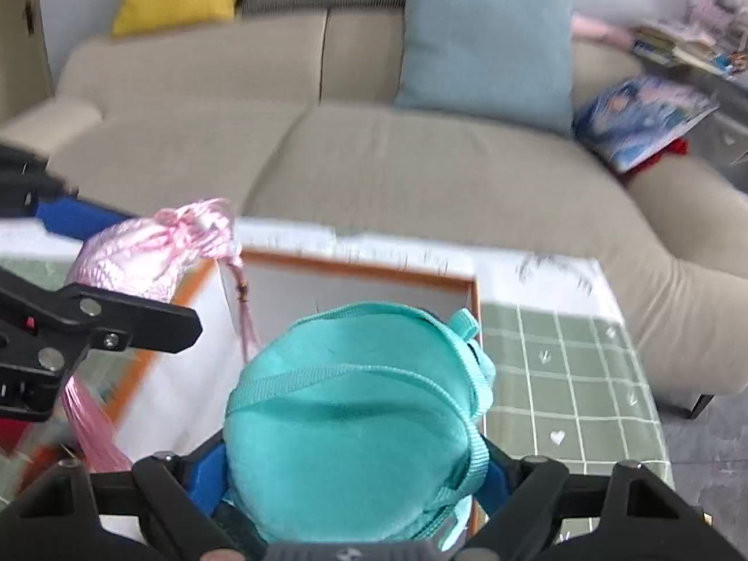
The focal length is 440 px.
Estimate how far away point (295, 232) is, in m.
0.55
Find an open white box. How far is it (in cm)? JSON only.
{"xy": [358, 285], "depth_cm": 32.7}
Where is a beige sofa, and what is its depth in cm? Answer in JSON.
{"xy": [358, 157], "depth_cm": 69.3}
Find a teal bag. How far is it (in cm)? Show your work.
Location: (352, 440)
Edge pixels: (224, 422), (478, 422)
Size in pixels = 478 - 224 = 254 px
Physical size: about 6.9 cm
Distance from the camera = focal length * physical size / size in pixels = 440 * 6.9 / 254 = 12.0 cm
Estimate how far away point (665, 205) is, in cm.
64.4
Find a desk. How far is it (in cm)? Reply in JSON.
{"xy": [559, 382], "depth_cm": 37.9}
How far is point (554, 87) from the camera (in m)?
0.82
